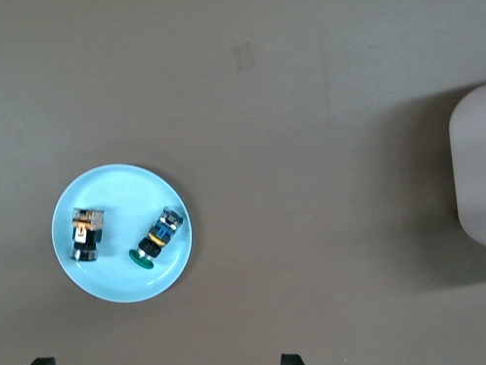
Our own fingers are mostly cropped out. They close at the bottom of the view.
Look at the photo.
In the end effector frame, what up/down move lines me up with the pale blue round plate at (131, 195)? In the wrist camera image, the vertical offset of the pale blue round plate from the gripper's pointing line is 0.064 meters up.
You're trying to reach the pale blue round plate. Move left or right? For alignment with the pale blue round plate, the direction of travel is left.
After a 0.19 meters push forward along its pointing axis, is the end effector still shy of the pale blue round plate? yes
